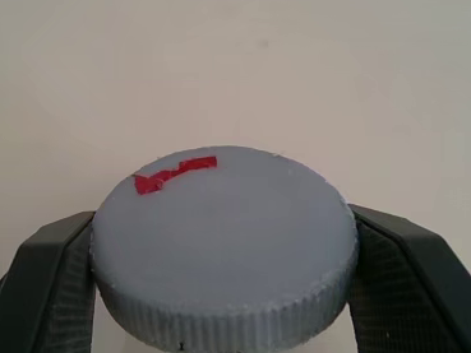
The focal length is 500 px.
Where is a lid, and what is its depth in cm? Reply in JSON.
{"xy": [224, 250], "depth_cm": 8.0}
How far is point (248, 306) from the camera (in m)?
0.071
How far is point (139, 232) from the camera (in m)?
0.086
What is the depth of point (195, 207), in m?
0.090
